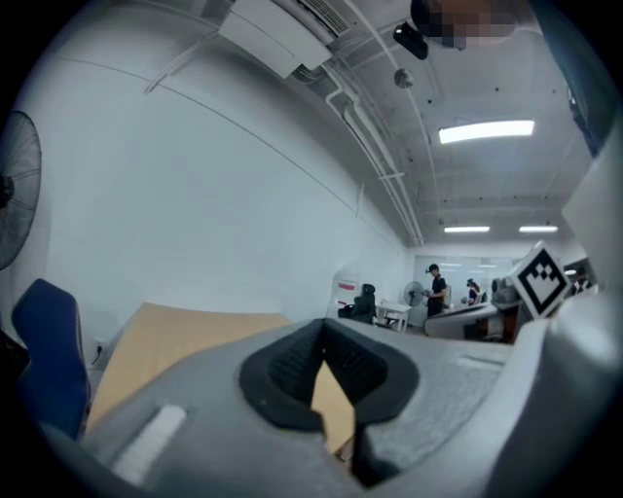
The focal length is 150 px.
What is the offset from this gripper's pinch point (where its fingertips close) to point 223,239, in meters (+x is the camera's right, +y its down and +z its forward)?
(-0.617, -0.109, 0.759)

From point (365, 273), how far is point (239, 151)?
224.4cm

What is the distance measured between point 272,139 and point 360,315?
1.724 metres

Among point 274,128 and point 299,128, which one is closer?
point 274,128

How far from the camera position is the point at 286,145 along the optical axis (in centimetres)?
117.9

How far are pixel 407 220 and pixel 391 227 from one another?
0.426 metres

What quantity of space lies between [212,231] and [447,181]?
4.277 m

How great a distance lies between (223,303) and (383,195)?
10.679 feet

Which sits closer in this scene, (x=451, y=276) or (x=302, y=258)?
(x=302, y=258)

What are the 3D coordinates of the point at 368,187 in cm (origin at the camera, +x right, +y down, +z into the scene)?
(90.1, -105.7, 235.5)

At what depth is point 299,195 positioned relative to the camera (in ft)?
4.286

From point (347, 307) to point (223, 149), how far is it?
1.581m

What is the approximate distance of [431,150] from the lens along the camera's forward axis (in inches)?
77.12

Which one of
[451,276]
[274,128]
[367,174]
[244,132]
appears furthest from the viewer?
[451,276]

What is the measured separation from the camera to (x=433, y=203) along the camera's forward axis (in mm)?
3404

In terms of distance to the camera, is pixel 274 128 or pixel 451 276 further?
pixel 451 276

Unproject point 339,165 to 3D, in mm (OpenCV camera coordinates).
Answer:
(297, -1071, 1748)

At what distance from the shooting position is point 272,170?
1.097m

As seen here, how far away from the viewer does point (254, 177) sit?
996 millimetres

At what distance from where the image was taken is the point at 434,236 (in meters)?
4.104

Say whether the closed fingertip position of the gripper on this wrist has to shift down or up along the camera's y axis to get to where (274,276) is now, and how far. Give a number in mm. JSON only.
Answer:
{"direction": "down", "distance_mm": 179}

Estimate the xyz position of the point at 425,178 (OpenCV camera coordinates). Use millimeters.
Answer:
(2495, -1593, 2706)

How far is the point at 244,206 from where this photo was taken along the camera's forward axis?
96.3 centimetres

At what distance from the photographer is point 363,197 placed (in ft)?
7.259

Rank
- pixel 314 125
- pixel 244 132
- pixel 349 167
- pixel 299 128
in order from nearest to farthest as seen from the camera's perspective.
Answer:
1. pixel 244 132
2. pixel 299 128
3. pixel 314 125
4. pixel 349 167

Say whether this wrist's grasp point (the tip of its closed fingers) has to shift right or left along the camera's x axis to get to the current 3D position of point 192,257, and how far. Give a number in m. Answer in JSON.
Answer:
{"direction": "left", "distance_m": 0.757}

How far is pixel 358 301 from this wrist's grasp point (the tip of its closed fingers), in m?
1.211
